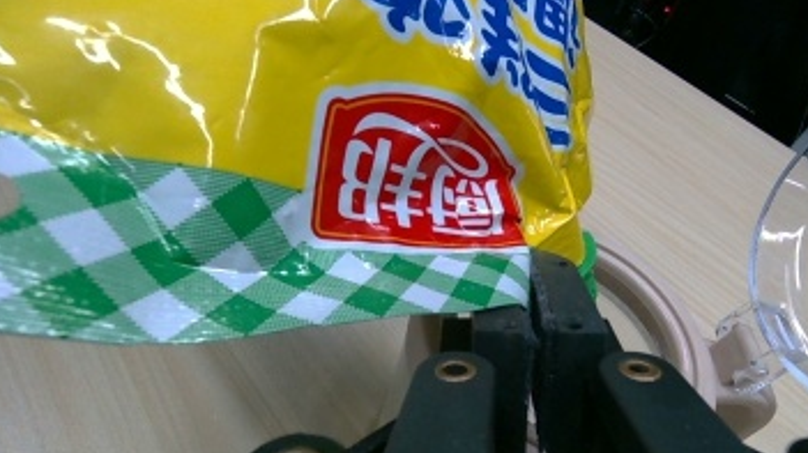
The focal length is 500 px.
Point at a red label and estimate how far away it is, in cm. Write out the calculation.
Pixel: (413, 189)
Endpoints: (416, 245), (426, 96)
Size in pixels = sqrt((426 - 416)^2 + (245 - 96)^2) = 149 px
True size: about 2.6 cm
Depth = focal length * true size / size in pixels = 500 * 2.6 / 149 = 8.7 cm
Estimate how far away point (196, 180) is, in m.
0.071
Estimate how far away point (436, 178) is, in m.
0.092
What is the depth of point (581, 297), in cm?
8.7
